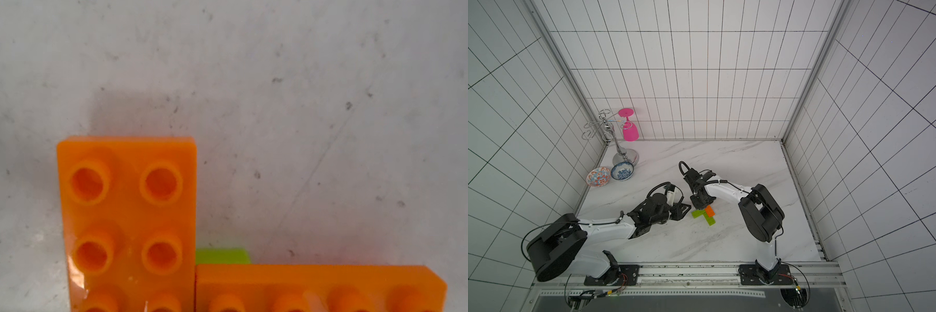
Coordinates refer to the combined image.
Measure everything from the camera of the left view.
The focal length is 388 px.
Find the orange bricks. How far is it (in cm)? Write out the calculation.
Position in the image: (129, 247)
Edge pixels: (67, 265), (194, 265)
Size in the image = 194 − 67 = 127 px
Real size ≈ 3.0 cm
Depth = focal length × real size / size in the image = 388 × 3.0 / 127 = 9.2 cm
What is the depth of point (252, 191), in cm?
10.9
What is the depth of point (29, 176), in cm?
10.7
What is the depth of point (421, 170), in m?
0.107
